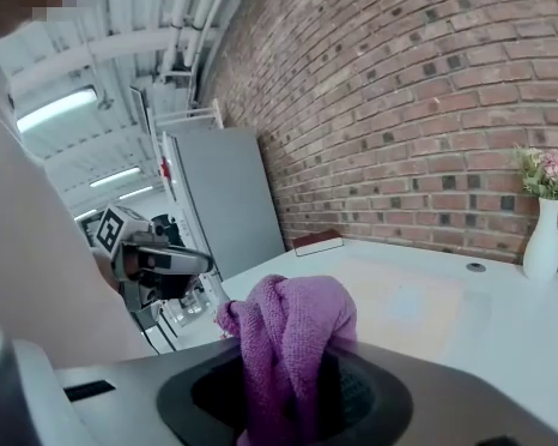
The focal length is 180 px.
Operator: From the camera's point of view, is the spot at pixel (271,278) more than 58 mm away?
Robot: Yep
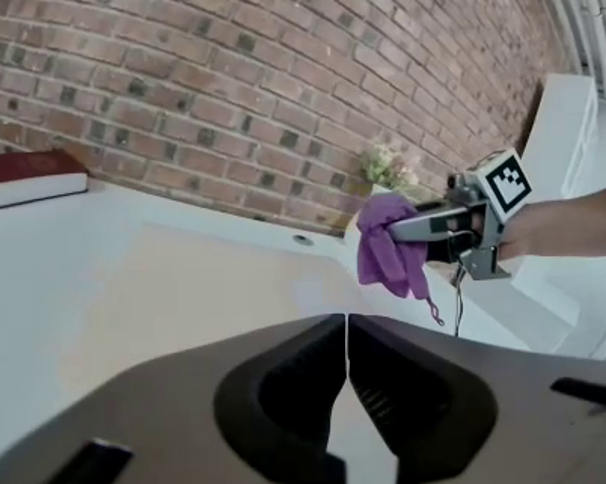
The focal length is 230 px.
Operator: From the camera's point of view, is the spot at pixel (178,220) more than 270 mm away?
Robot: Yep
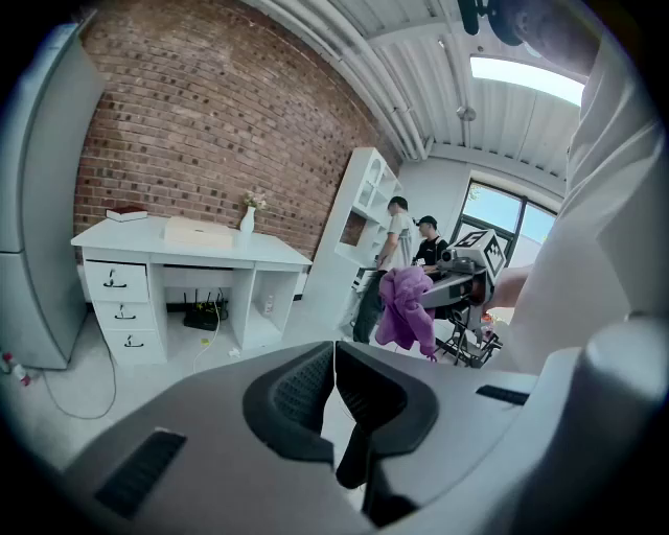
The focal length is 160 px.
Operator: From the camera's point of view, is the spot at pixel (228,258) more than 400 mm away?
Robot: Yep
